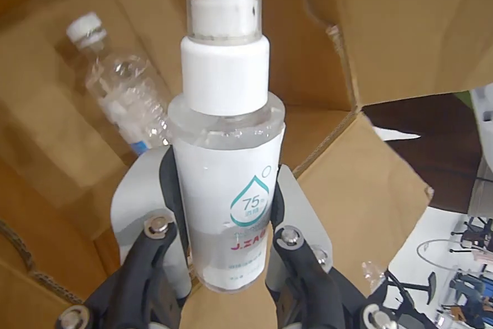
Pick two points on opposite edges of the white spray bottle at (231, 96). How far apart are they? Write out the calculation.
Actual size ~ 3.7 cm
Edge pixels: (169, 105), (269, 92)
Size in the image = sqrt((269 - 169)**2 + (105 - 92)**2) = 101 px
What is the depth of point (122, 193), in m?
0.102
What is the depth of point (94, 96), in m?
0.265
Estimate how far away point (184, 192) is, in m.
0.110
